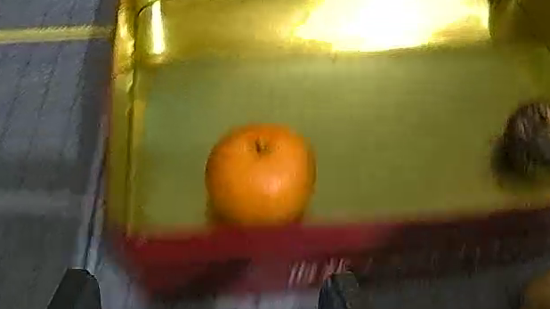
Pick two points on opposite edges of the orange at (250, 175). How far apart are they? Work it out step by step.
Actual size ≈ 4.1 cm
Opposite edges: (204, 175), (315, 175)
Apparent size = 315 − 204 = 111 px
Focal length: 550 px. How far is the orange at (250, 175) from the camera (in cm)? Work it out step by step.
Distance from the camera = focal length × actual size / apparent size = 550 × 4.1 / 111 = 20.3 cm
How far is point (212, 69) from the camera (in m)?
0.273
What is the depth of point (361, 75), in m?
0.266
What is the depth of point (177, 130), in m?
0.250
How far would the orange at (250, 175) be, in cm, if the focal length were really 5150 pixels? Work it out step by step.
Distance from the camera = focal length × actual size / apparent size = 5150 × 4.1 / 111 = 190.2 cm
